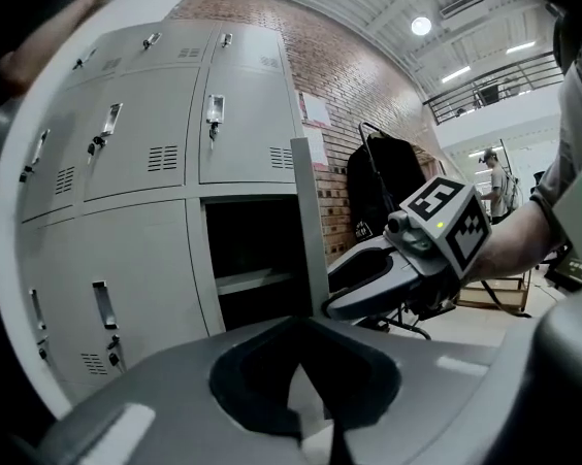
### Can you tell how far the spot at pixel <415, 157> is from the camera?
Around 0.780 metres.

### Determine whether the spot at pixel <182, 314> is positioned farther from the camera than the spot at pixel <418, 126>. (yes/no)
no

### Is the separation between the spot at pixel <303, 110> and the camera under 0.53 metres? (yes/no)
no

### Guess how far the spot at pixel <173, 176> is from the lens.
Around 0.283 metres.

